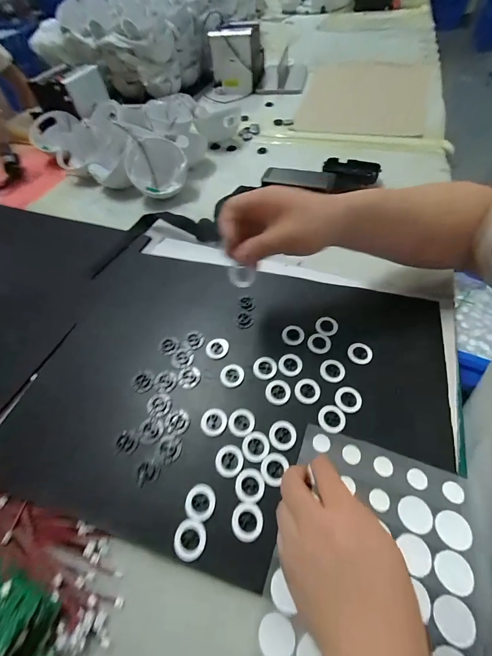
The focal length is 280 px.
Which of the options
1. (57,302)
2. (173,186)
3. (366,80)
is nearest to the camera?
(57,302)

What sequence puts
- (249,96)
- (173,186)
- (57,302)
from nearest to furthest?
1. (57,302)
2. (173,186)
3. (249,96)

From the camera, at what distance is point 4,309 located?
445mm

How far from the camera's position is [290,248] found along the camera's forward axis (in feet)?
0.941

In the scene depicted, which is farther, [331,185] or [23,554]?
[331,185]

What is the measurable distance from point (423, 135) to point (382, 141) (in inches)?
3.67

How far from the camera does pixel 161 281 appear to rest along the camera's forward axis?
50.0 cm

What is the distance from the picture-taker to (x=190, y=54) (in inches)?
35.82

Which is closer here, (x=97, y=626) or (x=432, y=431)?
(x=97, y=626)

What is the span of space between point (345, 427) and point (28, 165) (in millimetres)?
1056

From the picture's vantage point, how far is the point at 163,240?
0.500 meters

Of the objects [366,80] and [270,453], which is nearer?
[270,453]

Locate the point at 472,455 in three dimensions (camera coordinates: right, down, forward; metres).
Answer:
(0.223, 0.125, 0.278)

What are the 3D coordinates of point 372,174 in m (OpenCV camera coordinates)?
(0.252, -0.306, 0.563)

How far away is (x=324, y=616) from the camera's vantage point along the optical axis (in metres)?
0.213

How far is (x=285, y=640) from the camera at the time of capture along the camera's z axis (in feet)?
0.731

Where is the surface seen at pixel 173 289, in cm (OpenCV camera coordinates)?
(-13.0, -6.8, 50.7)

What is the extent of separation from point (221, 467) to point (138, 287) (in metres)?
0.340

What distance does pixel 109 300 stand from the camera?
0.493 meters

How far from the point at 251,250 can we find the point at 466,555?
327mm

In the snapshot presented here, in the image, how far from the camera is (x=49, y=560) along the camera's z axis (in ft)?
0.862

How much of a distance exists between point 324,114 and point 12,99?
3.505 ft

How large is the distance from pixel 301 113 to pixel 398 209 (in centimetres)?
99.6
